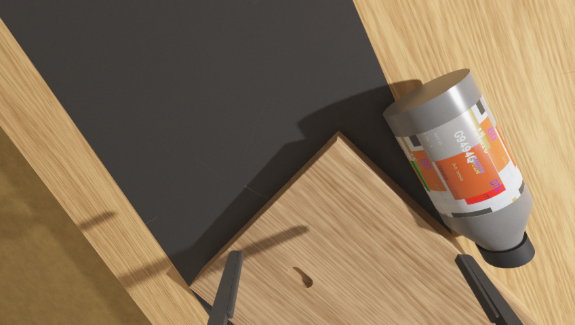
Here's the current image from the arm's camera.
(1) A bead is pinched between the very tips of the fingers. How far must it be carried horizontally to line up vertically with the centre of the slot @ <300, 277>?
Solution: 8.8 centimetres
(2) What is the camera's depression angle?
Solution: 67 deg
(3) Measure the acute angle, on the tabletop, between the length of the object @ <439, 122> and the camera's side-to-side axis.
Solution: 56 deg
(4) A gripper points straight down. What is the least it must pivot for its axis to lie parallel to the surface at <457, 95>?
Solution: 67 deg
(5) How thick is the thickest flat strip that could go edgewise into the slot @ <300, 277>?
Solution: 1.3 centimetres
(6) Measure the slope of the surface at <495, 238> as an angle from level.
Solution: 30 deg
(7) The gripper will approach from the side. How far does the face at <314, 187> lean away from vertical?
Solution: 90 deg
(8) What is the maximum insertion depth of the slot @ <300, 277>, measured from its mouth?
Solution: 0.7 centimetres
